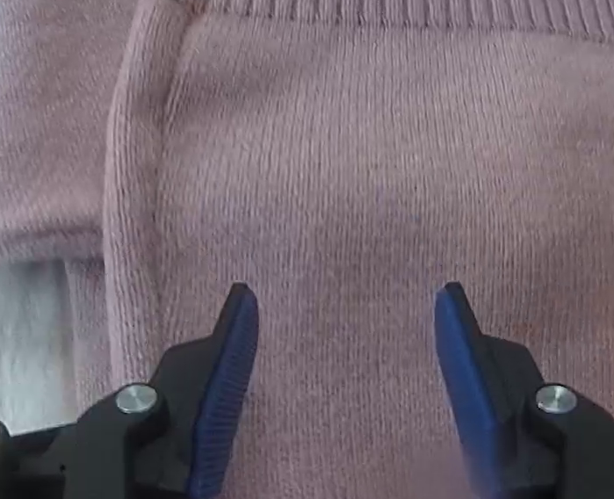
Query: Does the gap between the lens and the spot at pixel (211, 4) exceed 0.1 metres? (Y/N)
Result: Y
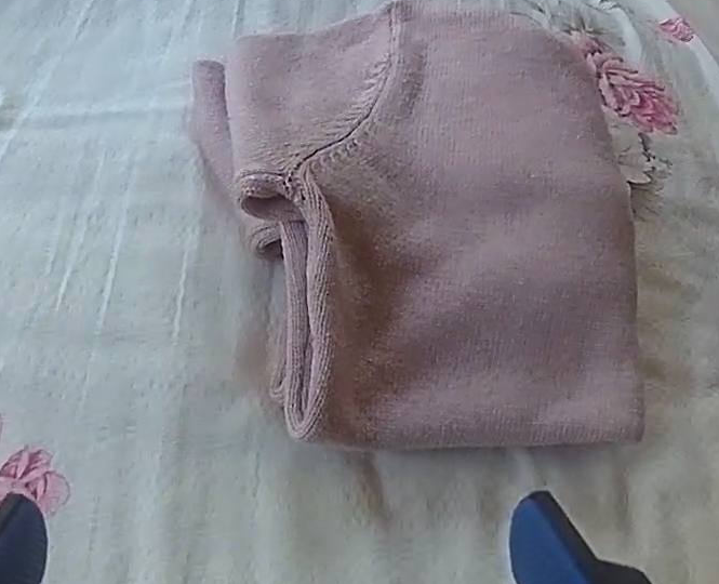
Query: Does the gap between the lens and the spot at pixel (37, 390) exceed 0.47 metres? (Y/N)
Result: N
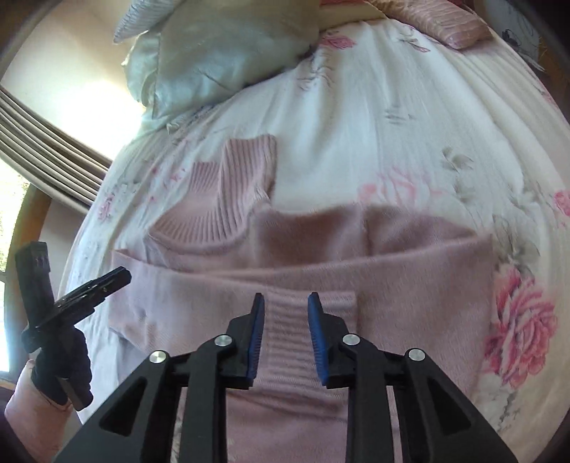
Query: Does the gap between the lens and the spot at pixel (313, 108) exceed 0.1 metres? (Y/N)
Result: Y
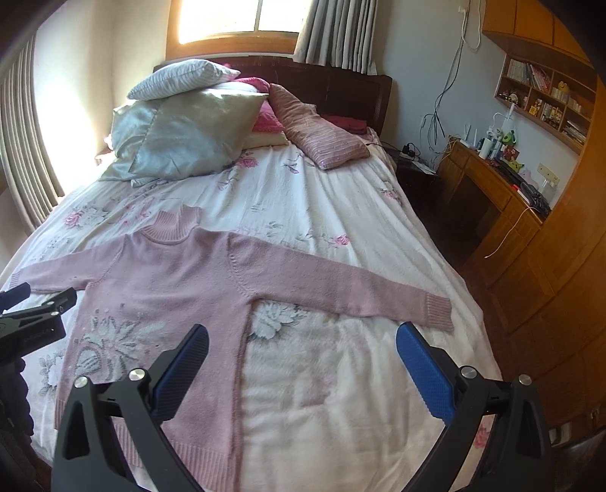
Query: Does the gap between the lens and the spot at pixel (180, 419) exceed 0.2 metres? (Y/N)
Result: Y
